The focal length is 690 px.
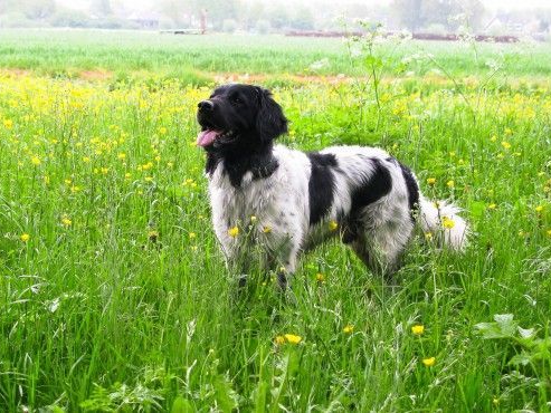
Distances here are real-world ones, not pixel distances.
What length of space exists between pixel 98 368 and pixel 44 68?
1845 centimetres

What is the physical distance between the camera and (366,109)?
6653 millimetres

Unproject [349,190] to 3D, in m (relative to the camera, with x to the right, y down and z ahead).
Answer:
(0.44, -0.10, 4.14)

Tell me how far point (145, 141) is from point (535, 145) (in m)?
3.34

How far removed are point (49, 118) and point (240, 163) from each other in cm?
323

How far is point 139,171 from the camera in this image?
16.2 feet

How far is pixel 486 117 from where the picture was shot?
7098mm

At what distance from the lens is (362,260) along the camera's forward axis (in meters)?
4.33

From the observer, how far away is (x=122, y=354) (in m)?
2.51

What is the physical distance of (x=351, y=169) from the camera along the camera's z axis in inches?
164

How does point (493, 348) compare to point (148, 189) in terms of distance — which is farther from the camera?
point (148, 189)

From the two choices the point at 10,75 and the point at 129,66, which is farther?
the point at 129,66

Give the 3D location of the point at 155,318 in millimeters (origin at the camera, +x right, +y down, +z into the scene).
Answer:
(-509, 478, 2935)

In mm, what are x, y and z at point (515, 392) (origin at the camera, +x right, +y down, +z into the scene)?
(847, 656, 2480)

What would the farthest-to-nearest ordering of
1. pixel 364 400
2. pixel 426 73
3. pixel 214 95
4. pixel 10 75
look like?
pixel 426 73, pixel 10 75, pixel 214 95, pixel 364 400

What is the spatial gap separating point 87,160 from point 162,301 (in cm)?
174

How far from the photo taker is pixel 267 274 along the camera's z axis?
3434 millimetres

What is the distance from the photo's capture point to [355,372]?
7.55 feet

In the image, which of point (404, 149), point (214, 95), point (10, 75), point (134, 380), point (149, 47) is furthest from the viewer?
point (149, 47)

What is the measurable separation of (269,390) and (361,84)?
4603 millimetres

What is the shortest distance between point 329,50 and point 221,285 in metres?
36.7

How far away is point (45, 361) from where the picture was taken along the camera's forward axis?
2437 mm
